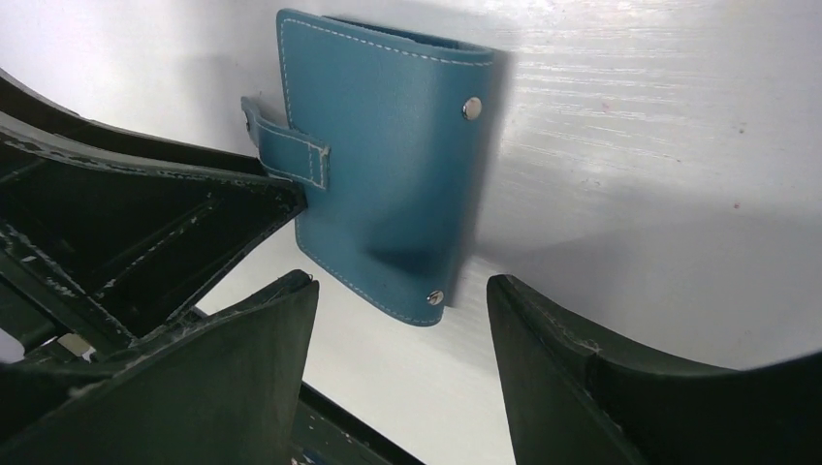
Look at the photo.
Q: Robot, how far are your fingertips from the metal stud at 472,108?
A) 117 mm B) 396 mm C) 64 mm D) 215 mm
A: C) 64 mm
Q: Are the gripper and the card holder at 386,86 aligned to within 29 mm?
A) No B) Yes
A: A) No
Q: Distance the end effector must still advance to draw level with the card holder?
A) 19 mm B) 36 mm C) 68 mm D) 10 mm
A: B) 36 mm
